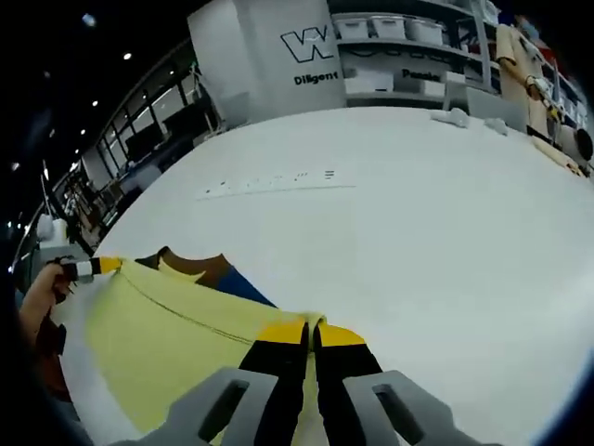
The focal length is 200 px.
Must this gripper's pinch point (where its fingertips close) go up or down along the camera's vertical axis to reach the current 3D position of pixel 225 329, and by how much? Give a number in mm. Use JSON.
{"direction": "down", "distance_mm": 20}

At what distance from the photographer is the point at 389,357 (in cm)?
10.2

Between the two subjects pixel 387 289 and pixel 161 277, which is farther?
pixel 161 277

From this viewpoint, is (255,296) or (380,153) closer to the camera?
(255,296)

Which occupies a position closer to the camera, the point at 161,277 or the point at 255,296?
the point at 255,296

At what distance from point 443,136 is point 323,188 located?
357 millimetres

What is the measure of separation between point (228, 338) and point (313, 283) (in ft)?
0.268

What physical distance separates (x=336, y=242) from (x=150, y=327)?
215mm

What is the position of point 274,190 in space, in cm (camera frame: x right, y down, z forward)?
(-4.9, -6.1, 27.7)

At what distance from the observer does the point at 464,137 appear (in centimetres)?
33.6

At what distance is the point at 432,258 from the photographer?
0.478 feet

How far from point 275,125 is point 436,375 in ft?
2.504

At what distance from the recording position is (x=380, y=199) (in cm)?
21.6

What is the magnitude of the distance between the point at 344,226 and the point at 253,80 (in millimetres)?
2314

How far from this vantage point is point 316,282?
156mm

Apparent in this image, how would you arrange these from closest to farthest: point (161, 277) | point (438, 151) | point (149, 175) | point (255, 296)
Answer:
point (255, 296) < point (161, 277) < point (438, 151) < point (149, 175)

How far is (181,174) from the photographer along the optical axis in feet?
1.655

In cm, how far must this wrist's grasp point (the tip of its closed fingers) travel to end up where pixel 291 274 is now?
5.1

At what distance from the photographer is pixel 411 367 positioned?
3.62 inches

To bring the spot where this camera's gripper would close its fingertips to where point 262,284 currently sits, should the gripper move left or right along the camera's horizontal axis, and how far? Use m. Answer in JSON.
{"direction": "left", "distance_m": 0.052}

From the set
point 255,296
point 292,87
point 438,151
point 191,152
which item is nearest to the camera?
point 255,296

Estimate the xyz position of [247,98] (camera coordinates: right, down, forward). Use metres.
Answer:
(-0.611, -1.360, 1.571)

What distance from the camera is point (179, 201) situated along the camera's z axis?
34.9 cm

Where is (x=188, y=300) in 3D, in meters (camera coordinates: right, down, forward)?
(-0.114, 0.065, 0.155)

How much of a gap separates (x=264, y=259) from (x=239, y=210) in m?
0.107

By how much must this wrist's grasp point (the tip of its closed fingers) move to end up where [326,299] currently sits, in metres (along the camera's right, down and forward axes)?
(0.003, -0.004, 0.017)

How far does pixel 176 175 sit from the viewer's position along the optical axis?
519 millimetres
